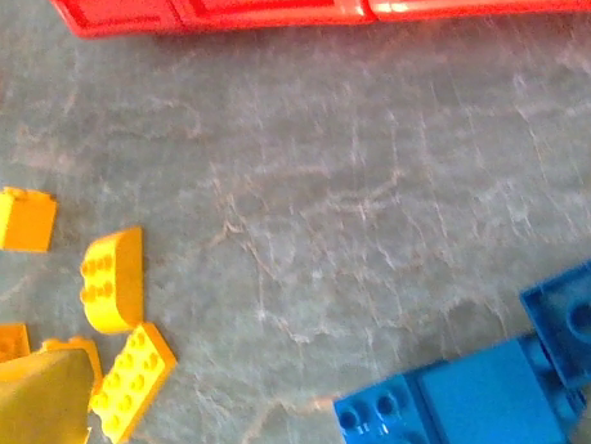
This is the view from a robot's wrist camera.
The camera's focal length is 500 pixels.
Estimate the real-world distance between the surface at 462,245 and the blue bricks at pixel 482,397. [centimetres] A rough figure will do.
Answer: The surface at 462,245 and the blue bricks at pixel 482,397 sit about 6 centimeters from each other.
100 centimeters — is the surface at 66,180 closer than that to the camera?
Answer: yes
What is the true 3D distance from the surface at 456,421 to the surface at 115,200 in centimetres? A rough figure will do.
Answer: Measured point to point, the surface at 456,421 and the surface at 115,200 are 27 centimeters apart.
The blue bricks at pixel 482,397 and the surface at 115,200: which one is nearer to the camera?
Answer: Of the two, the blue bricks at pixel 482,397 and the surface at 115,200, the one nearest the camera is the blue bricks at pixel 482,397.
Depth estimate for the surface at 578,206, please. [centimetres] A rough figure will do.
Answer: The estimated depth of the surface at 578,206 from the camera is 17 centimeters.
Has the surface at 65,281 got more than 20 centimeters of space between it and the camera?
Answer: yes
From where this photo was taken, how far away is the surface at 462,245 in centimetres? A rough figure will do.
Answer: In camera coordinates, the surface at 462,245 has a depth of 20 centimeters.
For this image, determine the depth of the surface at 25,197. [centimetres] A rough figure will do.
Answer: The distance between the camera and the surface at 25,197 comes out to 38 centimeters.
